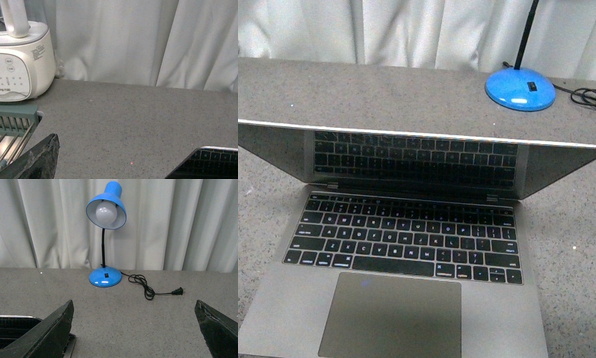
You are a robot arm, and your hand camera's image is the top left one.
- What depth would a depth sensor at the camera report for the white curtain @ 171,27?
a. 617 mm
b. 872 mm
- a. 617 mm
- Along the viewing direction, how far away is the spot at 138,38?
a. 1857 mm
b. 1096 mm
c. 647 mm
d. 381 mm
- c. 647 mm
- Depth to the spot at 204,86, please.
a. 1392 mm
b. 713 mm
- b. 713 mm
